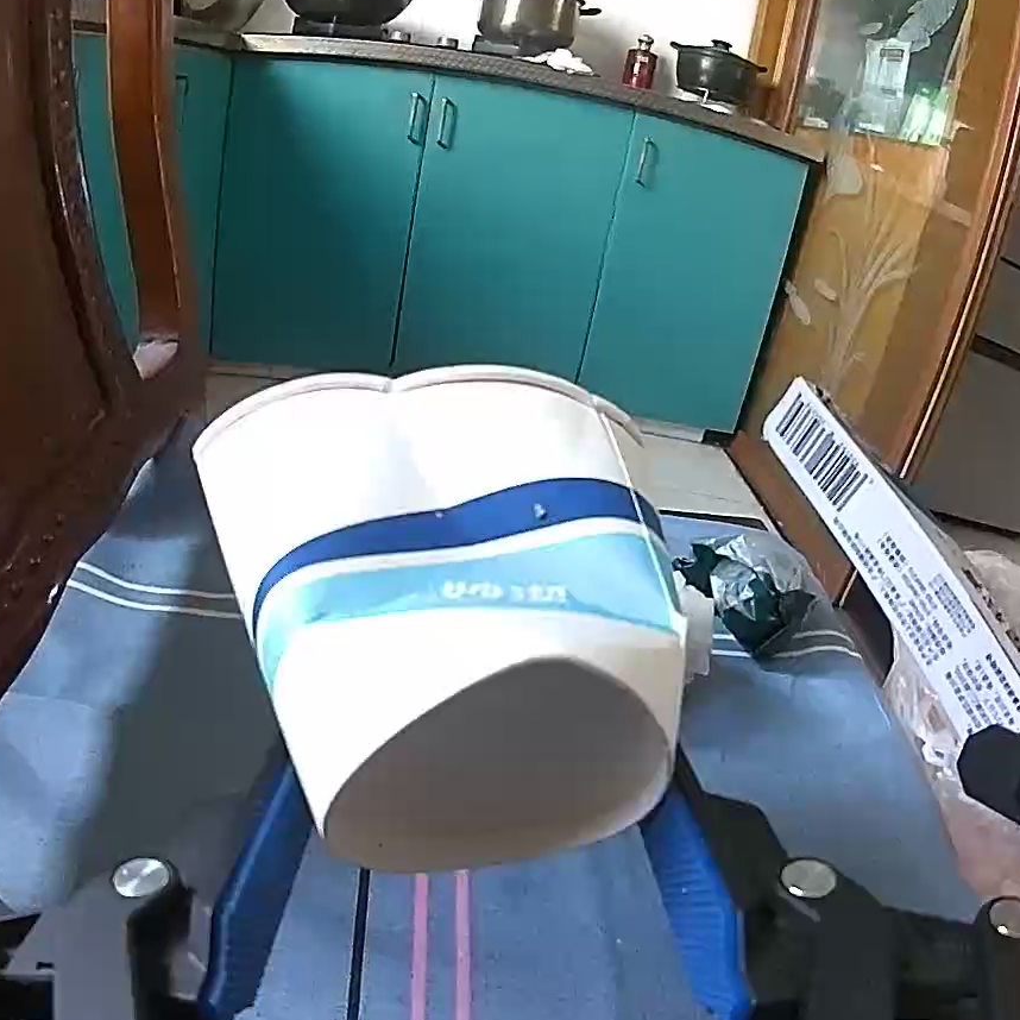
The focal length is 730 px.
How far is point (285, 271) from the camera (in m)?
1.442
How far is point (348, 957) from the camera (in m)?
0.209
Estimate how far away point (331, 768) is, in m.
0.086
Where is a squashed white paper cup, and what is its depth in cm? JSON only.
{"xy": [455, 602], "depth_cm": 8.8}
